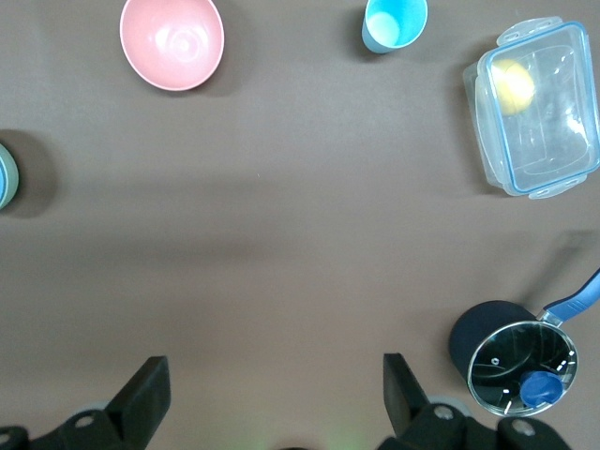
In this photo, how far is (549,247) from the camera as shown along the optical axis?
0.601 metres

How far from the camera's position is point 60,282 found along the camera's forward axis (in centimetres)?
60.6

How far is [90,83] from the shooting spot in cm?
53.0

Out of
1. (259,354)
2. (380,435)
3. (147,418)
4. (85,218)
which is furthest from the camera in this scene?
(380,435)

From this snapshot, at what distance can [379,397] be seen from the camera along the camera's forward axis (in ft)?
2.200

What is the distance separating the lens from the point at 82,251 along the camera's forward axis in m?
0.594

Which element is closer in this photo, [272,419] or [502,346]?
[502,346]

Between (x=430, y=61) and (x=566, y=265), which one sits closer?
(x=430, y=61)

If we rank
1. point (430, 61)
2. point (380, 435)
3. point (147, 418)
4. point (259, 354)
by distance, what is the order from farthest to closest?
point (380, 435), point (259, 354), point (430, 61), point (147, 418)

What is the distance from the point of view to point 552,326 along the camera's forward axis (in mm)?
541

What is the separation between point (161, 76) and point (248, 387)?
538mm

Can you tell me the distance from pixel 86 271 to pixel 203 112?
33.2cm

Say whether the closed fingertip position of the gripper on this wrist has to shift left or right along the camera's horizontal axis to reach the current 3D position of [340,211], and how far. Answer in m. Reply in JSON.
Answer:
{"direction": "right", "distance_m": 0.072}

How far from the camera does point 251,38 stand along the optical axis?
20.40 inches

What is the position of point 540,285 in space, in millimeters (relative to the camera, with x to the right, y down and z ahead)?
(409, 101, 618)

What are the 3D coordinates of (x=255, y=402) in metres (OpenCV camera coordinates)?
(-0.087, 0.327, 0.669)

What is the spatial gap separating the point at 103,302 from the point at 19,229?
17.7 centimetres

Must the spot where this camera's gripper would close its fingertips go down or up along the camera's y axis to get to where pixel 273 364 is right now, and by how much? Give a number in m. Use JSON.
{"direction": "down", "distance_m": 0.187}

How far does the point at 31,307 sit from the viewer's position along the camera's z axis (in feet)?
2.023

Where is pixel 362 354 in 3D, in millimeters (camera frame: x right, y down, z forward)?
(107, 230, 648)

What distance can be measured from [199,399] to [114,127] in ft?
1.624

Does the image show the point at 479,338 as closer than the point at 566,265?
Yes

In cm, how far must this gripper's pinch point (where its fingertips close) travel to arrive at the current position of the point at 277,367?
52.6

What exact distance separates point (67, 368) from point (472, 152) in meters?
0.788

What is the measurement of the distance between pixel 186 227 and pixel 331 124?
28.2cm

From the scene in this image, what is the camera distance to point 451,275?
2.007 ft

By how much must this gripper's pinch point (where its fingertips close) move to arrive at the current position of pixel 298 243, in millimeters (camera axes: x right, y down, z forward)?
(5, -32, 431)
